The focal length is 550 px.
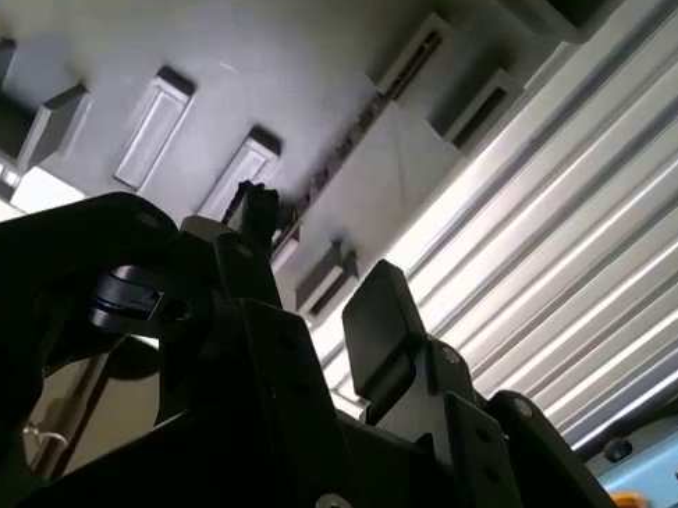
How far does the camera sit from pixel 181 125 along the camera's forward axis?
250 millimetres

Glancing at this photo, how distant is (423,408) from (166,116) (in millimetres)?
190

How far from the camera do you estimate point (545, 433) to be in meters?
0.107

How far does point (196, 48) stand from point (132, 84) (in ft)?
0.109

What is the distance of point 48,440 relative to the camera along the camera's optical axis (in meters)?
0.445

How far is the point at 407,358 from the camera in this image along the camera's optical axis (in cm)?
12.1

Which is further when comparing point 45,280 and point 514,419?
point 514,419

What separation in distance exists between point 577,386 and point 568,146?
0.159 m

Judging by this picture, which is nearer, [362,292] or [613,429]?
[362,292]

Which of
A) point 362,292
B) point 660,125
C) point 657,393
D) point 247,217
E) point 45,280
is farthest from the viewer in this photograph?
point 657,393

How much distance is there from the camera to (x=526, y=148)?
0.275 m

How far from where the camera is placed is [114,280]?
0.090 meters

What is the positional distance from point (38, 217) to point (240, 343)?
0.039 meters

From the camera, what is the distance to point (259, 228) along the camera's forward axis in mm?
130

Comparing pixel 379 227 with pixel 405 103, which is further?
pixel 379 227

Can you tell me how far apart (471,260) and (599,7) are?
134 millimetres

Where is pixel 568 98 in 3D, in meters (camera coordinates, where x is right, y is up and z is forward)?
(0.105, 0.072, 0.264)

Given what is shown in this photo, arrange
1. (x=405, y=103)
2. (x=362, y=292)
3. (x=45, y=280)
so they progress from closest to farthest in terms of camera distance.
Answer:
1. (x=45, y=280)
2. (x=362, y=292)
3. (x=405, y=103)

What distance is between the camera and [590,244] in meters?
0.302

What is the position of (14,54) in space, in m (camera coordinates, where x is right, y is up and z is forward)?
(-0.142, 0.087, 0.232)

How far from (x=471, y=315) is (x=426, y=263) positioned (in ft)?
0.146

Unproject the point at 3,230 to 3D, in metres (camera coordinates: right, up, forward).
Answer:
(-0.051, 0.004, 0.080)

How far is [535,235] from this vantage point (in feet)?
0.976
